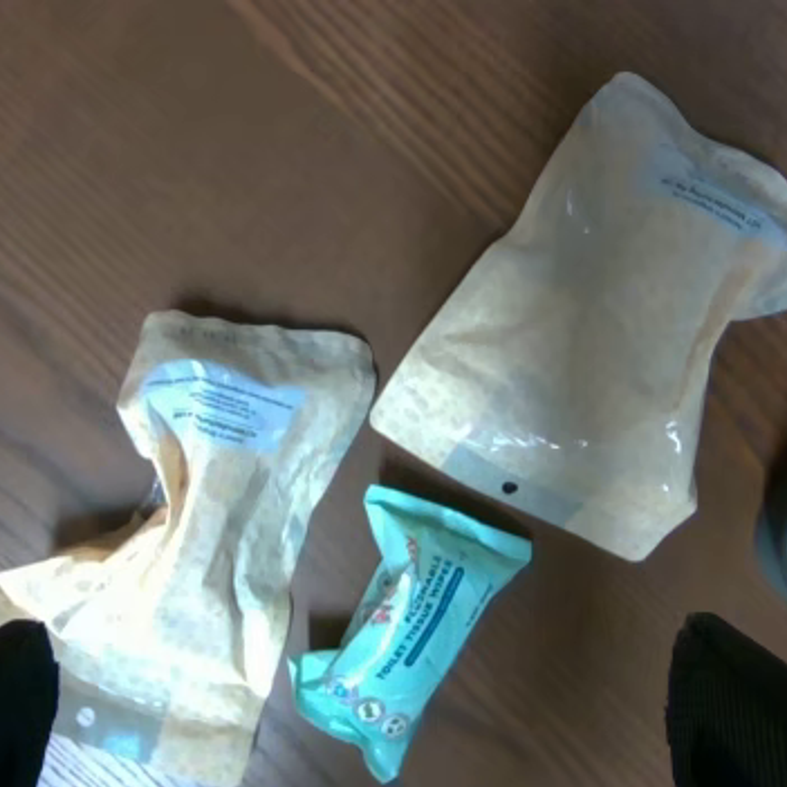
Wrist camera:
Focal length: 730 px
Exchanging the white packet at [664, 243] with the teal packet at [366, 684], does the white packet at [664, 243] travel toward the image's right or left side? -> Left
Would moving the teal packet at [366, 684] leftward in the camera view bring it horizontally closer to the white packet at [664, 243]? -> No
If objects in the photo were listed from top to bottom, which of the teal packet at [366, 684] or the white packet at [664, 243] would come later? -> The teal packet
